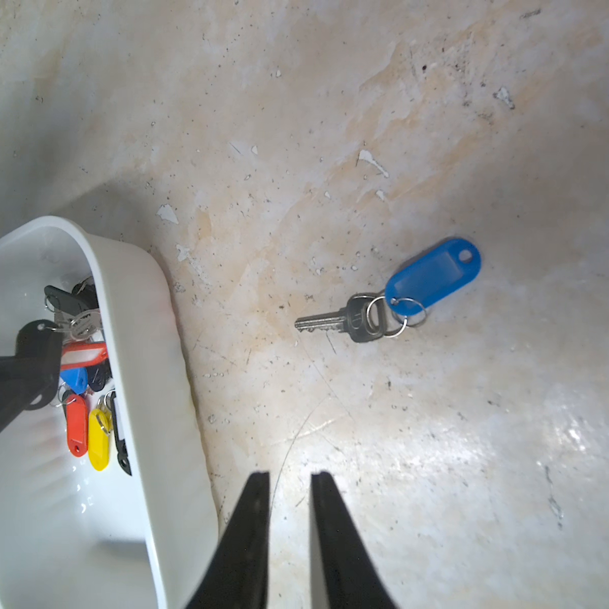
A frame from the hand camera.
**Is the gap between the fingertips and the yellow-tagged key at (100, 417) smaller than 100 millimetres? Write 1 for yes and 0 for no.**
0

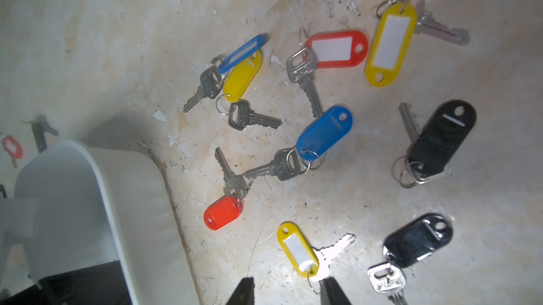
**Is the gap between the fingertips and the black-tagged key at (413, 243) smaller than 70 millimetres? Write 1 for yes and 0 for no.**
0

